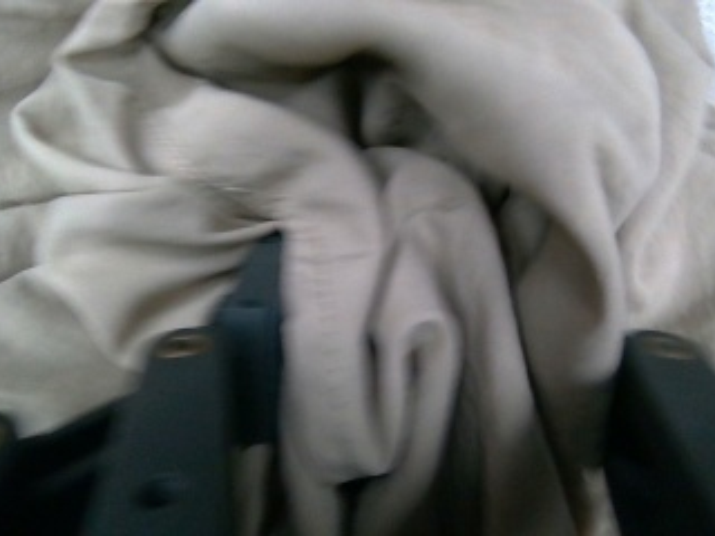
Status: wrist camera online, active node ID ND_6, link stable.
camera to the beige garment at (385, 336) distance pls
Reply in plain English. Roughly 86 millimeters from the viewpoint.
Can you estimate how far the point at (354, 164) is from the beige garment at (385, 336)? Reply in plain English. About 37 millimeters.
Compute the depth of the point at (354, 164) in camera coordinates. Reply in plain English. Depth: 100 millimeters.
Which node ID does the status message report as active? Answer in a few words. ND_6
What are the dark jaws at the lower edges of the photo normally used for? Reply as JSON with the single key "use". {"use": "grasping objects"}
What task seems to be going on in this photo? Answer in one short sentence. A gripper seems to be handling a crumpled beige piece of fabric.
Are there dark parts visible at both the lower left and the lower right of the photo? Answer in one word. Yes
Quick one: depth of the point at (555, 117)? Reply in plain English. Estimated at 85 millimeters.
